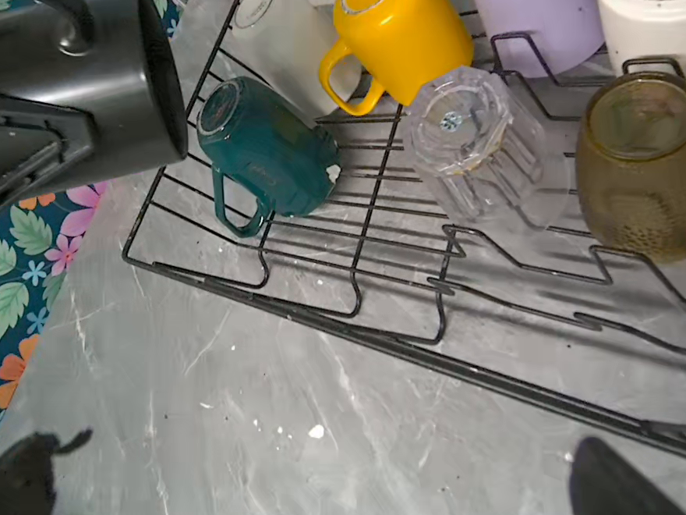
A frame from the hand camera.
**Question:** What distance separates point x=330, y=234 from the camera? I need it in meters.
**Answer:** About 0.475 meters

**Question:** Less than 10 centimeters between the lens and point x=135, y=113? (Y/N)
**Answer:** N

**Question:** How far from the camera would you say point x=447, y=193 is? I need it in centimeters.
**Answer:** About 32.1 centimeters

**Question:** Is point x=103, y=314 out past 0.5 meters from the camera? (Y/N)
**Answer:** Y

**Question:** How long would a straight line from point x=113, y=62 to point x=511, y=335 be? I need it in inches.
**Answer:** About 11.4 inches

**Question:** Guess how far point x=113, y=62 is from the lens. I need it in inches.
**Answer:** About 7.6 inches

